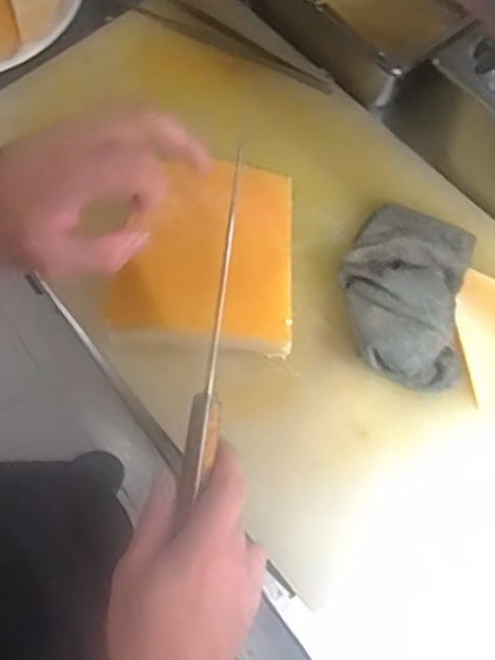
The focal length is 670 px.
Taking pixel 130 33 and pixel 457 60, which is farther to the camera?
pixel 130 33

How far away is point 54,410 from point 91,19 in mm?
957

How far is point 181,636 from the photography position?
1.200 ft

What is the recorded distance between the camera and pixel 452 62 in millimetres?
554

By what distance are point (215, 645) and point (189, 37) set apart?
56.3 centimetres

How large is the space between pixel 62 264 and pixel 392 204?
0.354 meters

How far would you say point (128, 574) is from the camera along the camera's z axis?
37.6 cm

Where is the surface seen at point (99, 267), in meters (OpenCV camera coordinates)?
(-0.080, -0.035, 0.355)

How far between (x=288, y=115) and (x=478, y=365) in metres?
0.289

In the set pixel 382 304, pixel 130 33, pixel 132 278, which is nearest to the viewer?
pixel 132 278

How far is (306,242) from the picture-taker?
0.591 m

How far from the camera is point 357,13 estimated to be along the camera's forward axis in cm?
67.8

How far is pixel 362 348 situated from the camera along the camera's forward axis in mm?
545

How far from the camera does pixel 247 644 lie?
4.501 ft

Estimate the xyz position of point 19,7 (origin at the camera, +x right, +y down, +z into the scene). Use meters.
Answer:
(-0.230, -0.325, 0.630)

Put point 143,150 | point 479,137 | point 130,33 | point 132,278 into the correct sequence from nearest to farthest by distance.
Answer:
point 143,150 → point 132,278 → point 479,137 → point 130,33

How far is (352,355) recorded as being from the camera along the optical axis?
0.551 metres

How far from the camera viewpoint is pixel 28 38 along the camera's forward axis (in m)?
0.663

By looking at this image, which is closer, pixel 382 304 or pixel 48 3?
pixel 382 304

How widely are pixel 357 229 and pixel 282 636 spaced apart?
102.8 centimetres

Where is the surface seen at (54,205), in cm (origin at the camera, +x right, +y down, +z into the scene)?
(-10.2, -6.6, 34.2)

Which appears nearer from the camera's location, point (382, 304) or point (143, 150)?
point (143, 150)

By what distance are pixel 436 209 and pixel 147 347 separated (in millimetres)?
292
